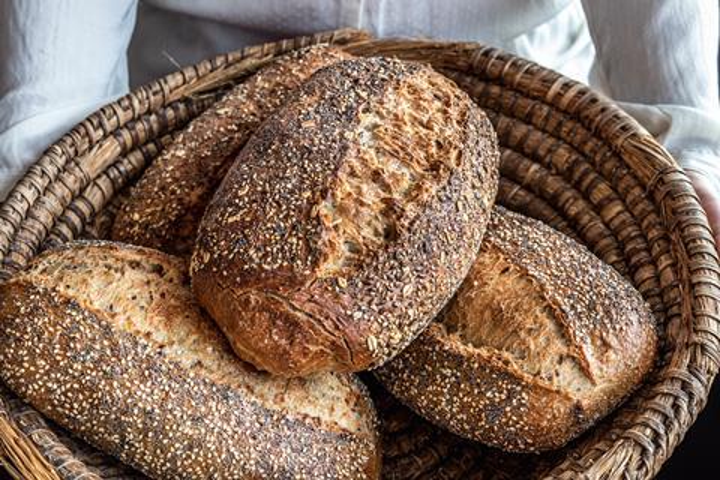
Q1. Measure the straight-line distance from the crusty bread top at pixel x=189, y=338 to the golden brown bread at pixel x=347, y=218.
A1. 14.2 centimetres

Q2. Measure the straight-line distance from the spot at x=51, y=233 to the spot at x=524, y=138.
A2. 39.5 centimetres

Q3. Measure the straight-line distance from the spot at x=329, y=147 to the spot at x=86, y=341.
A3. 21.8 centimetres

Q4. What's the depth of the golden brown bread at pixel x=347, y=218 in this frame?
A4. 100.8 centimetres

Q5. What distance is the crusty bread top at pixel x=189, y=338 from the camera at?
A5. 103.3 centimetres

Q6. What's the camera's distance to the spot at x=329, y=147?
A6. 104.2 centimetres

